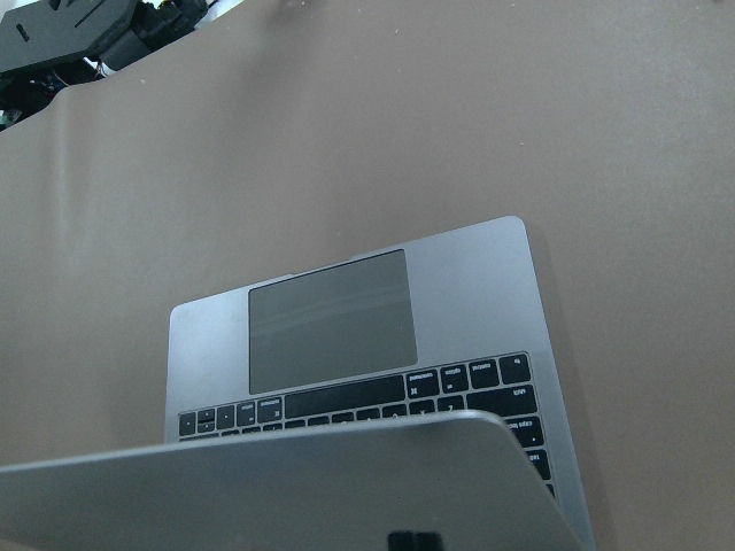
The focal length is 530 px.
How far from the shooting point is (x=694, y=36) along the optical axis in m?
0.350

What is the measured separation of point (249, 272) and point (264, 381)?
9.9cm

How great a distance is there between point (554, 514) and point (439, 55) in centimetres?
37.3

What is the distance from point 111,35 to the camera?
2.079ft

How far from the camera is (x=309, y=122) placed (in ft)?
1.559

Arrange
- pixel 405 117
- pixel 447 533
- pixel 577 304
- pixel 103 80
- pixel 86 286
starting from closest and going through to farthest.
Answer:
pixel 447 533 < pixel 577 304 < pixel 405 117 < pixel 86 286 < pixel 103 80

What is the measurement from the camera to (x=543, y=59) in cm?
39.3

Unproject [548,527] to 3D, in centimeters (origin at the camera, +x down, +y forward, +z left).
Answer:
(8.1, 16.8, -5.7)

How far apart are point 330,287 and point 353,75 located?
0.199 meters

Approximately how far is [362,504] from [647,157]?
0.288m

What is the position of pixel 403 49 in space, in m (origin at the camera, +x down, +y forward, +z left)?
(-0.192, 0.453, -0.031)

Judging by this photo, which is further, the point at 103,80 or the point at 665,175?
the point at 103,80

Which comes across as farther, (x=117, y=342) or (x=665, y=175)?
(x=117, y=342)

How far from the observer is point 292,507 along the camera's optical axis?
18.2 centimetres

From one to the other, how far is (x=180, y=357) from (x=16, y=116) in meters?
0.546

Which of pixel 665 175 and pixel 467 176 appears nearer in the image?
pixel 665 175

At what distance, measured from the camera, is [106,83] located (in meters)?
0.637

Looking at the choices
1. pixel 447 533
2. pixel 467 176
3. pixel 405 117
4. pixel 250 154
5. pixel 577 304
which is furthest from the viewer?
pixel 250 154

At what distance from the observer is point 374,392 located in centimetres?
35.9

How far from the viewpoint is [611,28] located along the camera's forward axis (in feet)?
1.238

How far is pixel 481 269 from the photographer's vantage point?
0.356 metres

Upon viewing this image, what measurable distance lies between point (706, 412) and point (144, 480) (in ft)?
0.917

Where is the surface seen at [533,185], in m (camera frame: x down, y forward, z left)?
(-0.061, 0.367, -0.115)
